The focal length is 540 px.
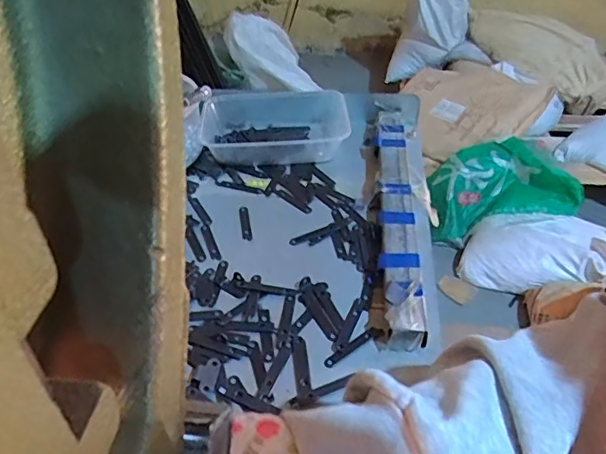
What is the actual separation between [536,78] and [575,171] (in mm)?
432

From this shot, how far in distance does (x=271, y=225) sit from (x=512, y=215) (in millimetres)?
1305

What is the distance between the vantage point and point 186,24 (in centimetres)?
167.5

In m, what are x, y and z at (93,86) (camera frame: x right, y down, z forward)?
(-0.045, -0.030, 0.118)

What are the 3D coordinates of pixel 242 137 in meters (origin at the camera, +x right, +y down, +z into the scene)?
(-0.071, -0.104, 0.631)

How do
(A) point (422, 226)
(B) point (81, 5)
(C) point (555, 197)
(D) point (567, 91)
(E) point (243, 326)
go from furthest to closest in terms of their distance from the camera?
1. (D) point (567, 91)
2. (C) point (555, 197)
3. (A) point (422, 226)
4. (E) point (243, 326)
5. (B) point (81, 5)

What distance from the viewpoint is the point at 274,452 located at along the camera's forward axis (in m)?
0.247

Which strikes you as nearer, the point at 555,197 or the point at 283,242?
the point at 283,242

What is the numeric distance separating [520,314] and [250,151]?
1190 millimetres

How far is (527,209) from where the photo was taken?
1664 millimetres

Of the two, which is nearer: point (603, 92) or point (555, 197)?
point (555, 197)

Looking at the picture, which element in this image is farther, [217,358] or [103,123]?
[217,358]

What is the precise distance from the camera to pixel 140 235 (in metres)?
0.121

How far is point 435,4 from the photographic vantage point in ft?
7.202

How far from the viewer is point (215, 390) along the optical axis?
1.224ft

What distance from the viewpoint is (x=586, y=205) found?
1752mm

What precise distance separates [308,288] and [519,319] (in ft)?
4.090

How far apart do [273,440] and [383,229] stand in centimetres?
26.1

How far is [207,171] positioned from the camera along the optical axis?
0.593 metres

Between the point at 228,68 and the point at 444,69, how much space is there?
2.924 ft

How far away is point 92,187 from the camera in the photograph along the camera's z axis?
0.121m

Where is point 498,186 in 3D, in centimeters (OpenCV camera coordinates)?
(62.9, -12.9, 174.6)

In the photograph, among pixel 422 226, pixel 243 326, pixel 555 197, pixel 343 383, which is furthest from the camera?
pixel 555 197
